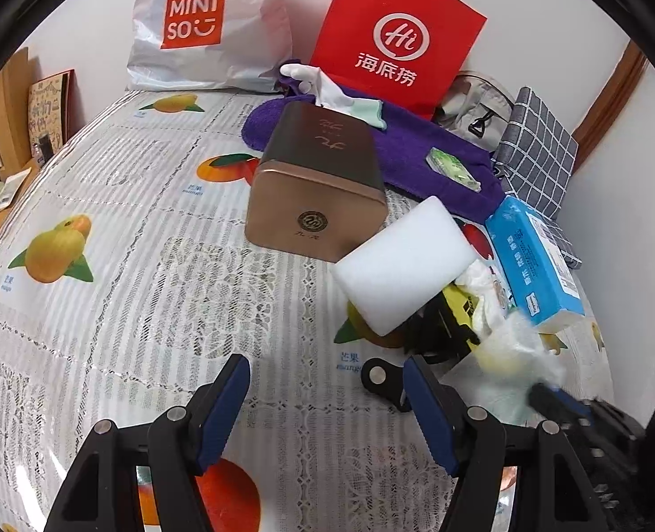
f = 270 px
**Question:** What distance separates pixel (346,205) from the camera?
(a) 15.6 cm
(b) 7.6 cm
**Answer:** a

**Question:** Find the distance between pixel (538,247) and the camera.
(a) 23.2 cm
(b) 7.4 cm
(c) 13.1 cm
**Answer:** a

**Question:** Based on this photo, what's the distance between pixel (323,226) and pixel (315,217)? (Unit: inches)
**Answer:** 0.3 in

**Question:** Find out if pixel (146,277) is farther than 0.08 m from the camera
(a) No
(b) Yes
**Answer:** b

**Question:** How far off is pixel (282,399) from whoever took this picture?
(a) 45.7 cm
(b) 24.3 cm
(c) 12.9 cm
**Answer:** c

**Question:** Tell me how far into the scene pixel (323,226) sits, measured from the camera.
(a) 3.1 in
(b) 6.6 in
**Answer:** b

